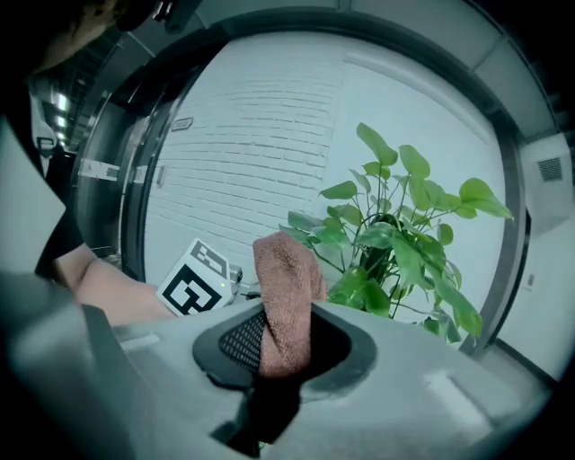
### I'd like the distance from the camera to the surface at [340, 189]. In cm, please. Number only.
38.1

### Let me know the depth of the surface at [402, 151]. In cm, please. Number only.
23.4

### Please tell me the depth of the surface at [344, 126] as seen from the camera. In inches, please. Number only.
25.2

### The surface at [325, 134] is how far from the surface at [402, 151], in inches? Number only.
22.0

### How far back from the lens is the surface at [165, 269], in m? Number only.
0.853

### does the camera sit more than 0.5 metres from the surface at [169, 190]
yes

